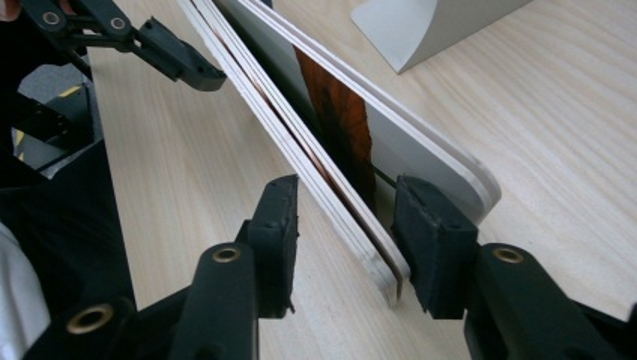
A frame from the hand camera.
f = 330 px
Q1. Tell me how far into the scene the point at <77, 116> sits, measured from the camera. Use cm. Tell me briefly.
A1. From the viewpoint of this photo, the point at <77, 116> is 122.2 centimeters away.

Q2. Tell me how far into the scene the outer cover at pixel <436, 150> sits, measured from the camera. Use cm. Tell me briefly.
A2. From the viewpoint of this photo, the outer cover at pixel <436, 150> is 9.0 centimeters away.

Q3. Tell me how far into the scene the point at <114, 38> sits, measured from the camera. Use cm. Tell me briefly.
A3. From the viewpoint of this photo, the point at <114, 38> is 13.9 centimeters away.

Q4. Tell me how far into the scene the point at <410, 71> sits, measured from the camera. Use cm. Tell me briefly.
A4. From the viewpoint of this photo, the point at <410, 71> is 24.5 centimeters away.

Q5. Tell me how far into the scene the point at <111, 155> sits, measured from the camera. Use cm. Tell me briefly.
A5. From the viewpoint of this photo, the point at <111, 155> is 29.0 centimeters away.

